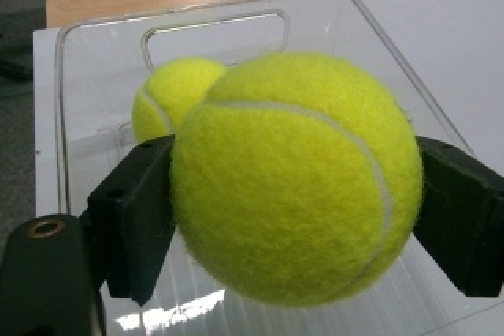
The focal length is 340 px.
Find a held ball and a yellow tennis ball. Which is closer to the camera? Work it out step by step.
Held ball: at (172, 90), depth ≈ 16.1 cm
Yellow tennis ball: at (296, 179), depth ≈ 7.7 cm
Compare the depths: 7.7 < 16.1
Closer: yellow tennis ball
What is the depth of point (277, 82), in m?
0.081
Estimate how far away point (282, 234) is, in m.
0.080
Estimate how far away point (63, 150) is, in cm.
12.7
